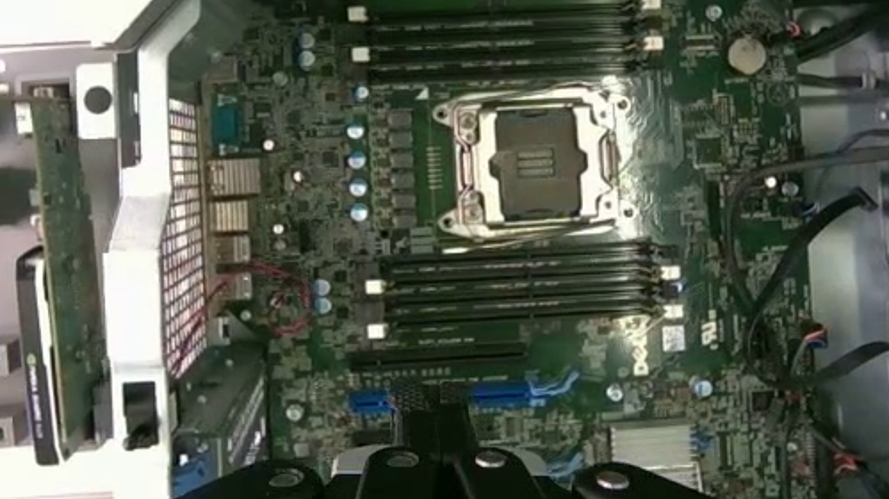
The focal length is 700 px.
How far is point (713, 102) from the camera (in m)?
0.367
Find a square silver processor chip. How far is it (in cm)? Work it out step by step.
Pixel: (537, 152)
Endpoints: (457, 164), (617, 157)
Size in pixels = sqrt((617 - 457)^2 + (164 - 157)^2) = 160 px
True size: about 8.3 cm
Distance = focal length * true size / size in pixels = 700 * 8.3 / 160 = 36.3 cm
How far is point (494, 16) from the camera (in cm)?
36.0
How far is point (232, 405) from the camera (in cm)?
28.2
